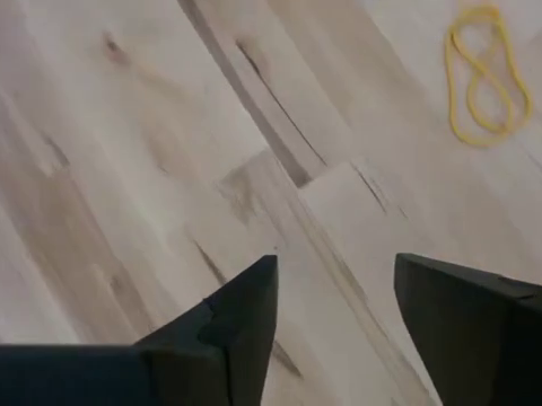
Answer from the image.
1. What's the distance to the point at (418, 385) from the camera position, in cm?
The point at (418, 385) has a depth from the camera of 20 cm.
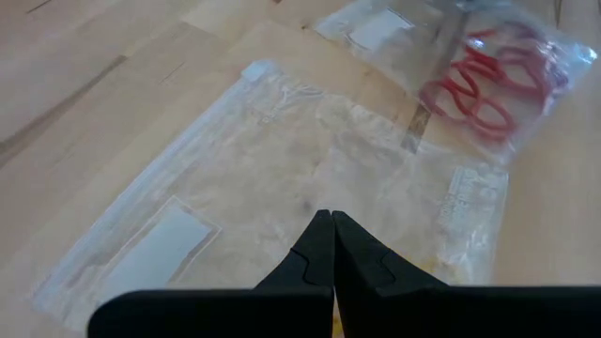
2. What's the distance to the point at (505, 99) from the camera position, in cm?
The point at (505, 99) has a depth from the camera of 21 cm.
